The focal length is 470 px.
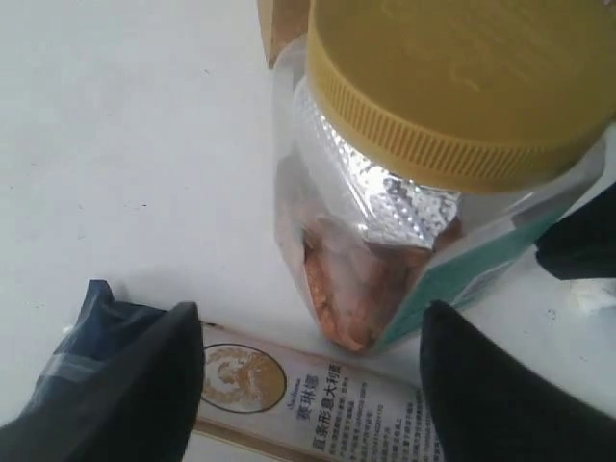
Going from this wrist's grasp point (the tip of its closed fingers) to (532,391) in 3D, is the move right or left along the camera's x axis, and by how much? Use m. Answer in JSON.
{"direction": "right", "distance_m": 0.035}

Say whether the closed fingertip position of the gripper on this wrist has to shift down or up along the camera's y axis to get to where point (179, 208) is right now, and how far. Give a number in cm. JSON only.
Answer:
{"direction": "up", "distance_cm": 3.2}

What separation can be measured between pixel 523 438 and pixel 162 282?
21.7cm

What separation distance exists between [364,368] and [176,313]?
0.487 feet

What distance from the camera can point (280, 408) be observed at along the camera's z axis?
0.202 meters

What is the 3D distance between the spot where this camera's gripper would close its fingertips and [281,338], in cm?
12.7

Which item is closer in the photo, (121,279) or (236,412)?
(236,412)

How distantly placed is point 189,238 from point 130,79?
14.1 cm

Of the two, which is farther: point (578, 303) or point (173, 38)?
point (173, 38)

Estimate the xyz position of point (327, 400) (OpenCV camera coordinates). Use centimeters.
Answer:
(0.9, 8.3, 20.7)

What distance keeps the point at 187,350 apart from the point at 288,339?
5.66 inches

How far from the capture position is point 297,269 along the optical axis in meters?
0.236

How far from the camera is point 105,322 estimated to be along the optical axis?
221mm

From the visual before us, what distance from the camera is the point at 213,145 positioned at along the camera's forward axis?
311mm

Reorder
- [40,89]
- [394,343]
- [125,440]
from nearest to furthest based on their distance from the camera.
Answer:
1. [125,440]
2. [394,343]
3. [40,89]

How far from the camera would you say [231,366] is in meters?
0.213

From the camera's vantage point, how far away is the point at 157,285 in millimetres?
255

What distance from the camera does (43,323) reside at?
0.241 metres

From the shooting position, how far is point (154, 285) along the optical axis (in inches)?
10.03

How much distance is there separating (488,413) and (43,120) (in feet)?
1.061

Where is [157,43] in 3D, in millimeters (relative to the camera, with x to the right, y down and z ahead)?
(-114, -126, 363)

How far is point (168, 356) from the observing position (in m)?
0.093

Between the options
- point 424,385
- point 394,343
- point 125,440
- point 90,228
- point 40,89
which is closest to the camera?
point 125,440

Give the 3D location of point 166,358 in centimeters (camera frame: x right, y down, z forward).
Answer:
(-2.7, 2.9, 9.1)

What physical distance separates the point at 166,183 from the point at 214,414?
147 mm

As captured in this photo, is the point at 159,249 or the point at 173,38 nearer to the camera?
the point at 159,249

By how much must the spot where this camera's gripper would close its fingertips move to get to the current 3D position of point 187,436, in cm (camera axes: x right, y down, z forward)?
(-2.9, 1.9, -1.2)
